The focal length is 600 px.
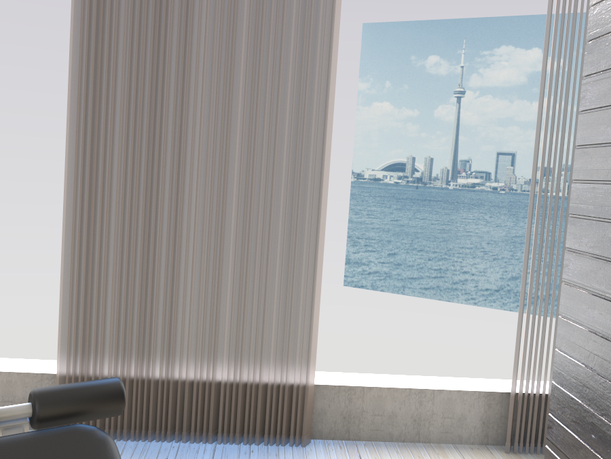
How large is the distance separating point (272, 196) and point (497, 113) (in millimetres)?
29837

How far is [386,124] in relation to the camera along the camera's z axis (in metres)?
32.8

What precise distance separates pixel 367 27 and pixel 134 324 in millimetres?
32724

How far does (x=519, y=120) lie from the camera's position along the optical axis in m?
29.8

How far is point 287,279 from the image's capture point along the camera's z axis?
8.71 ft

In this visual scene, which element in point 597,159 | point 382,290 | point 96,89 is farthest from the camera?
point 382,290

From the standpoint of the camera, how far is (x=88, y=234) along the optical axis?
2.58 meters

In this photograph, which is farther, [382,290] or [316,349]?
[382,290]

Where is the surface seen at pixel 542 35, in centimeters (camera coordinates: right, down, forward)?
(1156, -943, 2909)

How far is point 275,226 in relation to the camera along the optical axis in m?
2.65

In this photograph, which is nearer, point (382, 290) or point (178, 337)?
point (178, 337)

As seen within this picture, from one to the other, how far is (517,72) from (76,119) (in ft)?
99.6

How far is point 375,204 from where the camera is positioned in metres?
33.3

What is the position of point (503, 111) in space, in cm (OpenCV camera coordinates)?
(994, -590, 3007)

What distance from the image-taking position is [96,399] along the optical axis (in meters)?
1.26

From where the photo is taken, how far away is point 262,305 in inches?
105

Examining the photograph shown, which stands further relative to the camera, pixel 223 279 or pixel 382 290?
pixel 382 290

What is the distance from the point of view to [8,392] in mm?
2693

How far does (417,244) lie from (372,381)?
30044mm

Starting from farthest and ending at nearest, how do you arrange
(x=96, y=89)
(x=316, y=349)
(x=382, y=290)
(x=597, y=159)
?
(x=382, y=290) > (x=316, y=349) > (x=96, y=89) > (x=597, y=159)

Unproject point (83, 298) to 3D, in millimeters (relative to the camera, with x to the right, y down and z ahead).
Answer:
(-954, 294, 2598)

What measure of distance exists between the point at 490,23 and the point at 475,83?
305cm

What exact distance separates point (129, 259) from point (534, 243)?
180 centimetres
